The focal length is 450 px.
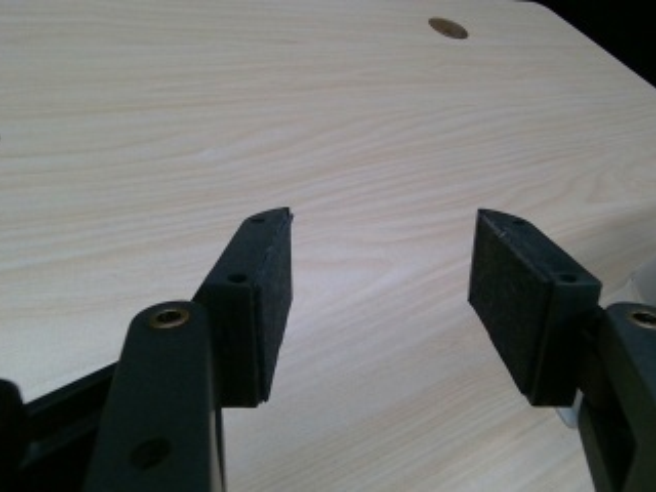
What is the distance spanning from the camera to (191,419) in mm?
55

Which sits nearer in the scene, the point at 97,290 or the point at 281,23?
the point at 97,290

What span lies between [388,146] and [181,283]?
0.616 feet

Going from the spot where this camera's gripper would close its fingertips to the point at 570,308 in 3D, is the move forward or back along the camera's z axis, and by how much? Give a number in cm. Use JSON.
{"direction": "back", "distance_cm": 3.4}

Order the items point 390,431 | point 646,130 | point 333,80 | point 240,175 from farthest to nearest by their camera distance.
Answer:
point 646,130
point 333,80
point 240,175
point 390,431

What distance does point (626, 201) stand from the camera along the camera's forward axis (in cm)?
36.3

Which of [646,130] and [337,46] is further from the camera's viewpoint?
[646,130]

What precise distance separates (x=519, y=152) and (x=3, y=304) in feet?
1.208

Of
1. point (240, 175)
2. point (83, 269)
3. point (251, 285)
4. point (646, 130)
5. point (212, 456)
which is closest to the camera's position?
point (212, 456)

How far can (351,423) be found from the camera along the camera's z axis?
20.1cm

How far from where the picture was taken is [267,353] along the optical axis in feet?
0.287

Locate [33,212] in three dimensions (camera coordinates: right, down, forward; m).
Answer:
(-0.152, -0.017, 0.238)

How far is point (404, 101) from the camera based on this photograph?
38.5 centimetres

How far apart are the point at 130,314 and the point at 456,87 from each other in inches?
13.91

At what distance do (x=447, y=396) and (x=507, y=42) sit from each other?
469mm

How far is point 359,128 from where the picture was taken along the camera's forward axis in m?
0.345

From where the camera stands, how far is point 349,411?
0.672 ft

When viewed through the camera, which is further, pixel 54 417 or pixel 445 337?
pixel 445 337

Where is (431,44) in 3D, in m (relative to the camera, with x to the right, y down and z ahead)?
(0.111, -0.217, 0.471)

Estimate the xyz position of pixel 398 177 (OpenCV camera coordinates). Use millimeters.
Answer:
(51, -49, 318)

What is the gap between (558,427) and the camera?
0.725 ft

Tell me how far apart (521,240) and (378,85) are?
33.1 centimetres

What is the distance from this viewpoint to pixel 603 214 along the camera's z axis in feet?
1.131

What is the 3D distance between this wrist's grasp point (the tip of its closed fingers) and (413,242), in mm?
174

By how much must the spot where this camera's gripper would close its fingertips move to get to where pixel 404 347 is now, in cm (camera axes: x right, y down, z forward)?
(2.4, 5.1, 12.1)

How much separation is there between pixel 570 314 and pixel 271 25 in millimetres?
414

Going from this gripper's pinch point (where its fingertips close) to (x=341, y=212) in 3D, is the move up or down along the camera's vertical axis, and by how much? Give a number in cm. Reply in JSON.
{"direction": "up", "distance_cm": 2.4}
